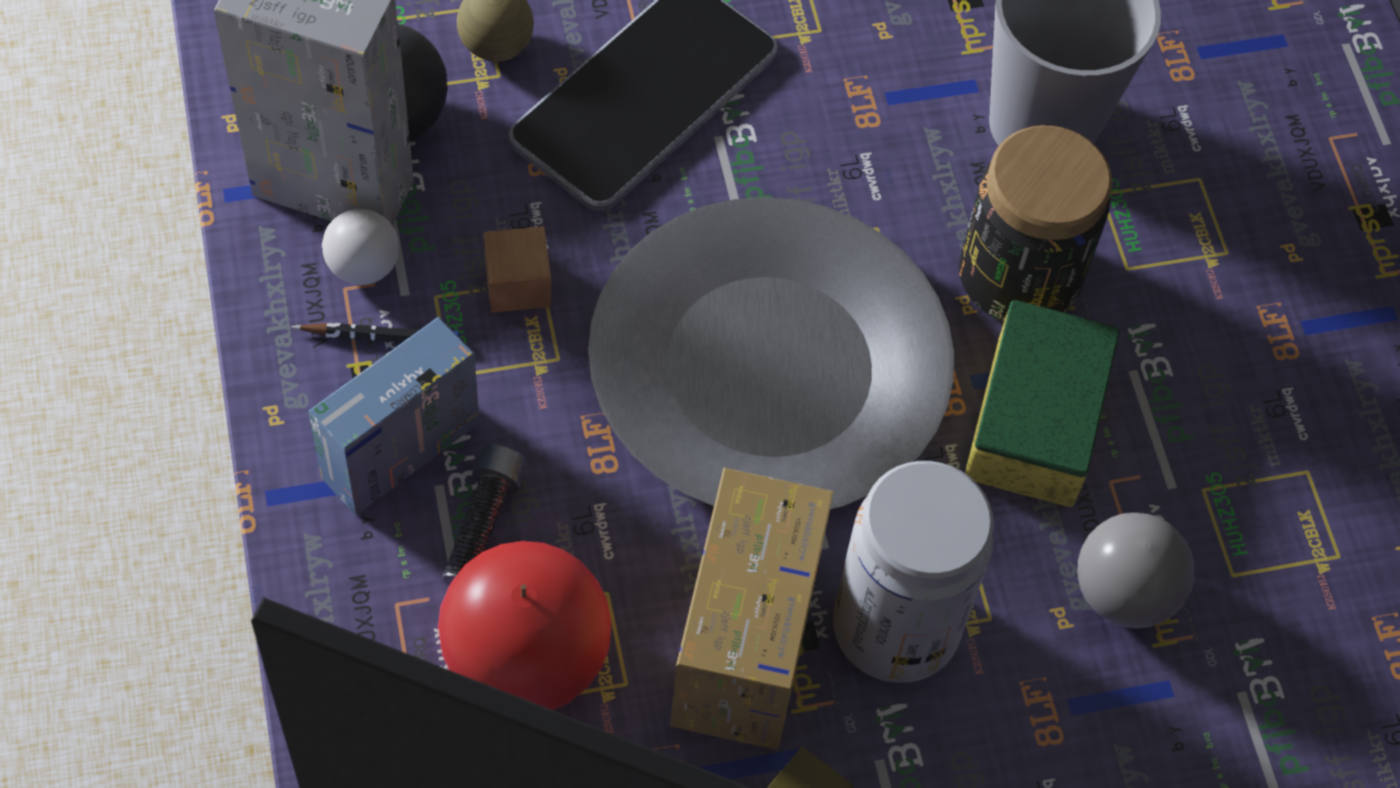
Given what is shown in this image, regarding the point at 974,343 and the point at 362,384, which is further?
the point at 974,343

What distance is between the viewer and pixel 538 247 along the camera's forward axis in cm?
125.2

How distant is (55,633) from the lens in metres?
1.930

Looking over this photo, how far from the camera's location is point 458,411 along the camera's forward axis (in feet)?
3.958

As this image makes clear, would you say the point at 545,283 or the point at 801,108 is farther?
the point at 801,108

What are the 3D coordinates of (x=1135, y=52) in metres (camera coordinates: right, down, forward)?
(0.232, -0.182, 1.278)

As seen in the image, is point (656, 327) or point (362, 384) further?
point (656, 327)

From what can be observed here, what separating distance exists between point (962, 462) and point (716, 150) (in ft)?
0.751

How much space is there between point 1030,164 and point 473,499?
0.327 meters

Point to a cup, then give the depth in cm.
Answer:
(1069, 46), 132.9 cm

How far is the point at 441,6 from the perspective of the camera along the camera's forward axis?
136.3 cm

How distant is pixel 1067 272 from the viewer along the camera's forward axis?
1.232m

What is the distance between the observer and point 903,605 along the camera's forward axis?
1093mm

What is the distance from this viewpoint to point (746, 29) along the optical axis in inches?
53.37

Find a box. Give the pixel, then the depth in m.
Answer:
[319,102], 1.193 m

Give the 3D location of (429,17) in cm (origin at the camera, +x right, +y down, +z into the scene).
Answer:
(-15.3, -21.4, 135.9)

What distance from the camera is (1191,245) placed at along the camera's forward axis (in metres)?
1.310

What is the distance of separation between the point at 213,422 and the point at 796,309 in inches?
34.97

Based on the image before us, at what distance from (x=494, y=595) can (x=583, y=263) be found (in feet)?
0.794
